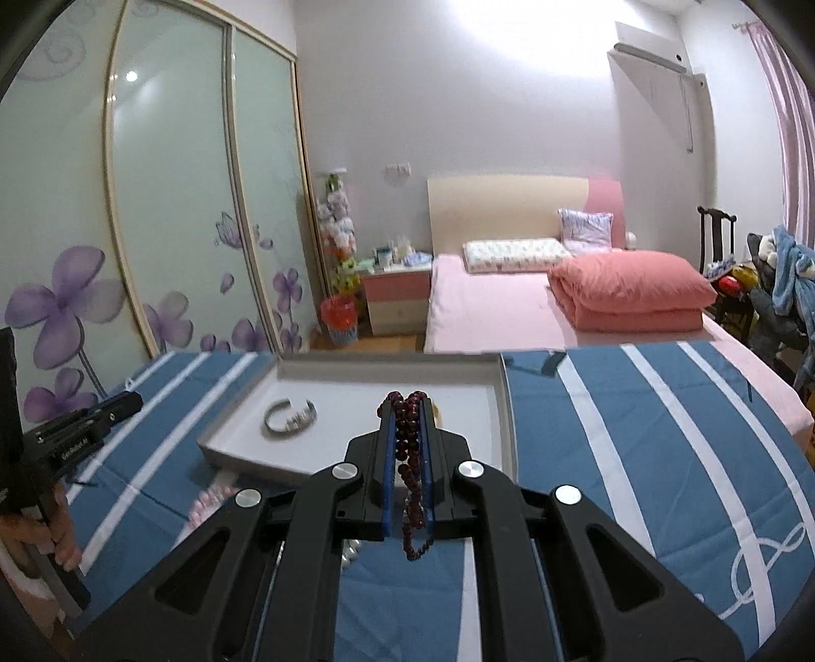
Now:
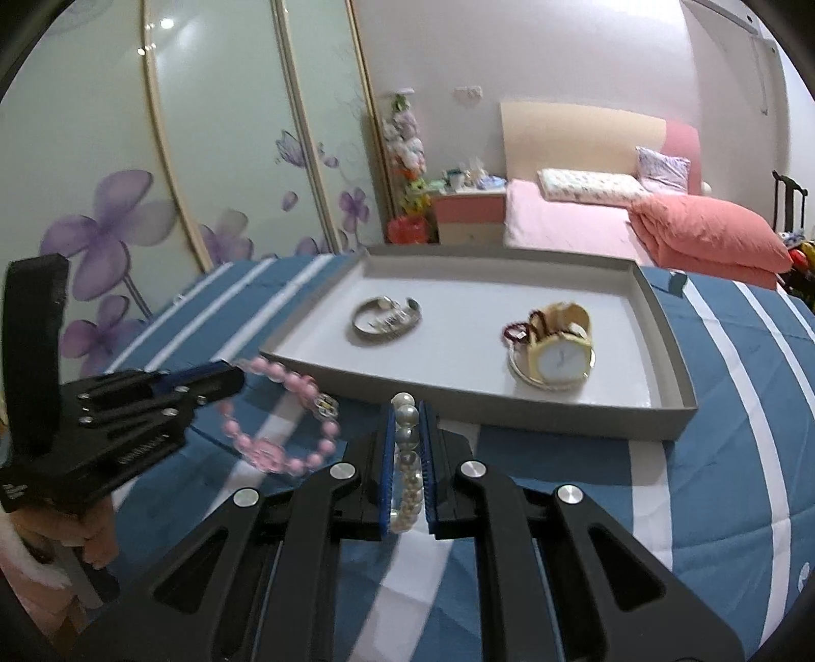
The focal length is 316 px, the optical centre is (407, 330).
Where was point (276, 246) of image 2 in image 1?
[215, 328]
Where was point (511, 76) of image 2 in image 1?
[438, 152]
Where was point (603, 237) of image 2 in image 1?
[521, 306]
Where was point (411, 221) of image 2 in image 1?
[342, 300]
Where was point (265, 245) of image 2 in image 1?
[204, 327]
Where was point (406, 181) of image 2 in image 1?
[338, 260]
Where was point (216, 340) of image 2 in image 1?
[162, 429]
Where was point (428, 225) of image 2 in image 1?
[359, 303]
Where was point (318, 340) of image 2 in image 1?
[240, 435]
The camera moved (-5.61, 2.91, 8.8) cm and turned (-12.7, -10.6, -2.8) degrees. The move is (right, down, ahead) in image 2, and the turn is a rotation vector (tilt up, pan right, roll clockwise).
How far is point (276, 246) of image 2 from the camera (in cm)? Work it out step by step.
Match in image 1: (215, 328)
Lens distortion: too large to triangulate
Estimated depth ~ 126.7 cm
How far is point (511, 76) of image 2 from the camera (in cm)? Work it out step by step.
Match in image 1: (438, 152)
Lens distortion: too large to triangulate
Estimated depth ~ 146.1 cm
